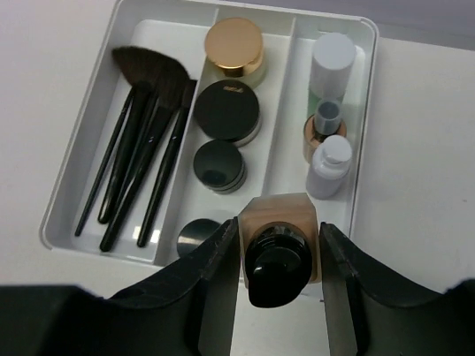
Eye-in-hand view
> In image terms, which way, right or left, should the gripper shift to go from the gold-lidded jar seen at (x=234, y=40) over to the white bottle seen at (x=329, y=169)?
right
> To put the white bottle seen at (x=329, y=169) on the opposite side of the gold-lidded jar in the camera's view, should it be moved left or right?
left
> A laser rangefinder at the camera fires one pulse that strikes both the small tan bottle seen at (x=279, y=252) and the gold-lidded jar. Does the reflection off the small tan bottle seen at (x=279, y=252) come back earlier?
yes
> If this photo were converted to a disparity image with closer points shown lighter, which would be lighter, the small tan bottle seen at (x=279, y=252) or the gold-lidded jar?
the small tan bottle
